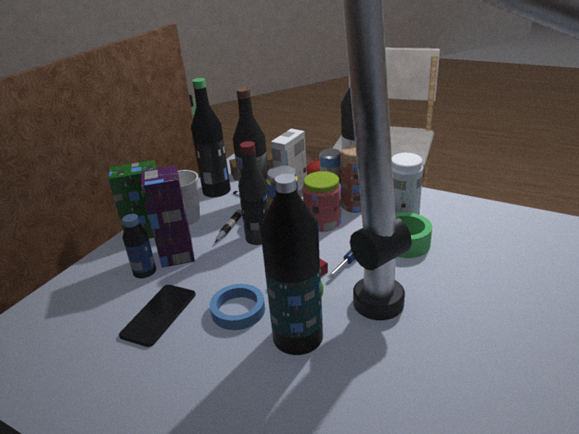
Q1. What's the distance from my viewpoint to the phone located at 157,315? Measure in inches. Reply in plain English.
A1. It's 37.0 inches away.

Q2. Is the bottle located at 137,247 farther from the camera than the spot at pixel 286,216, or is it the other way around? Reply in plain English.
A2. The bottle located at 137,247 is further away.

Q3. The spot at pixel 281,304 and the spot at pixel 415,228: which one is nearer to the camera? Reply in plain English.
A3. Looks like the spot at pixel 281,304.

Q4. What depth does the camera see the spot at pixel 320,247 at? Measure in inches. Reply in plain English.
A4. Maybe 43.5 inches.

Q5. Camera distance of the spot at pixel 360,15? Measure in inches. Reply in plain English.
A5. Depth: 26.9 inches.

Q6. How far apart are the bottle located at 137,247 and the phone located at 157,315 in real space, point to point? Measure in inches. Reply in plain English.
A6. Straight line: 6.1 inches.

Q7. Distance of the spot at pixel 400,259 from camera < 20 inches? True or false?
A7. False

